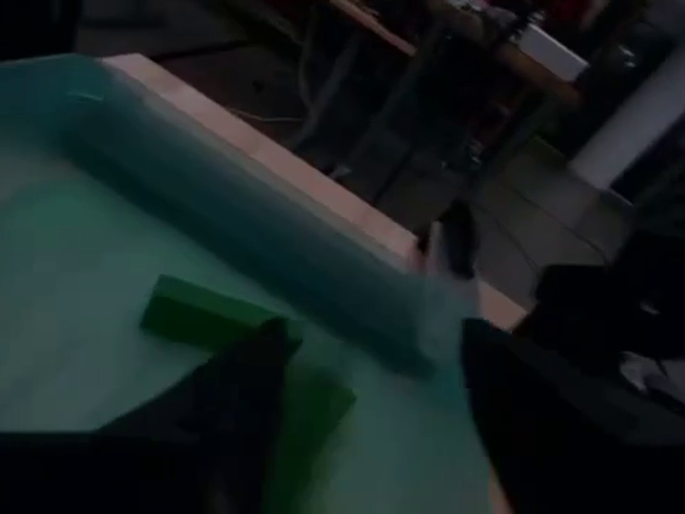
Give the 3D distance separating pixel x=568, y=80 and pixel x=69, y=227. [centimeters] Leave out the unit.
225.5
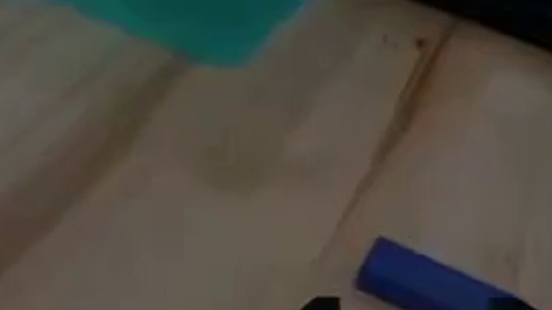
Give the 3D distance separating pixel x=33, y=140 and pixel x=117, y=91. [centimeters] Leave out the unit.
6.0
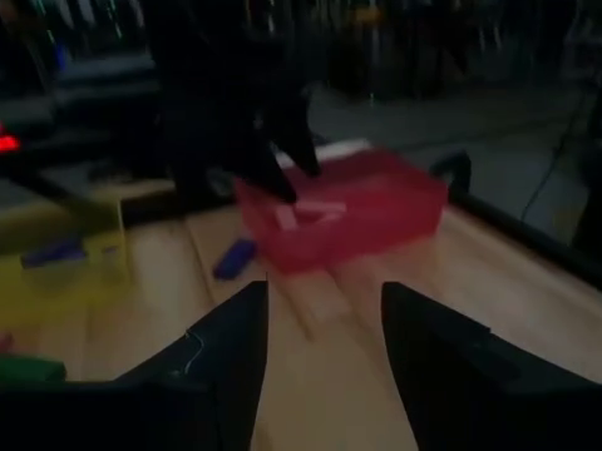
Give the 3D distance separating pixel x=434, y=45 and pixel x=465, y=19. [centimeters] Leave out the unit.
41.6
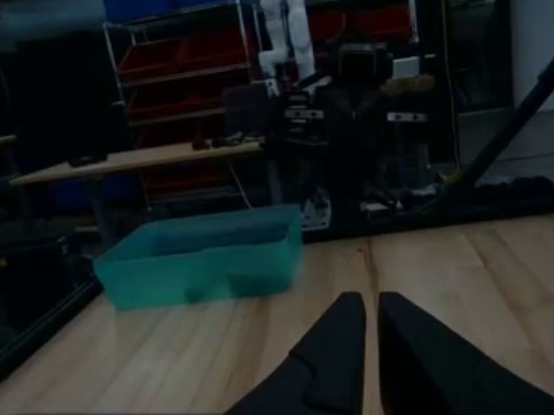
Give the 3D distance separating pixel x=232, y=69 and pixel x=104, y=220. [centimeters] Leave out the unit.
150.6
